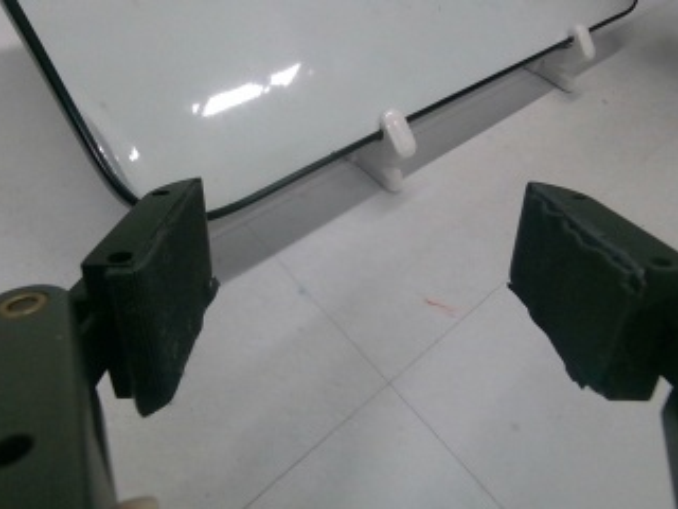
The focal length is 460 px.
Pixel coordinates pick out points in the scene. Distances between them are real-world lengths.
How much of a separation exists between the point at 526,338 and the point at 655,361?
11.5cm

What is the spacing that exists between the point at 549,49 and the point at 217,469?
0.289 meters

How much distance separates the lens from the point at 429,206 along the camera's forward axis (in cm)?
23.0

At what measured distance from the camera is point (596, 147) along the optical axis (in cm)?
28.1

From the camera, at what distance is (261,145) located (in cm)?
17.6

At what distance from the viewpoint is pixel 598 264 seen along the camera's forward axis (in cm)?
8.2

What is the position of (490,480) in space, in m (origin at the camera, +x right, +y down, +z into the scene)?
(0.052, 0.077, 0.156)

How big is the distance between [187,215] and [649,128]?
1.059ft

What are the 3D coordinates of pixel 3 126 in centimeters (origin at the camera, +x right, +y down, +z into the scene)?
(-16.4, -6.3, 22.0)

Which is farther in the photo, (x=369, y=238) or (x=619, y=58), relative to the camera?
(x=619, y=58)

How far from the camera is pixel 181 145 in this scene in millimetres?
160

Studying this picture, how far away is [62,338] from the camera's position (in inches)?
2.60

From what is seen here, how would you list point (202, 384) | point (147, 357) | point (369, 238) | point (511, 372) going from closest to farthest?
point (147, 357), point (202, 384), point (511, 372), point (369, 238)

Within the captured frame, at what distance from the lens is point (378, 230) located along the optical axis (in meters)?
0.216

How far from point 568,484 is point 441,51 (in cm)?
19.5

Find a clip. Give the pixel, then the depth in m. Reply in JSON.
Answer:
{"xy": [395, 132], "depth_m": 0.205}

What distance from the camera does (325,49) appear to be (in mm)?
192

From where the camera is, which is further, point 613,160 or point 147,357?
point 613,160
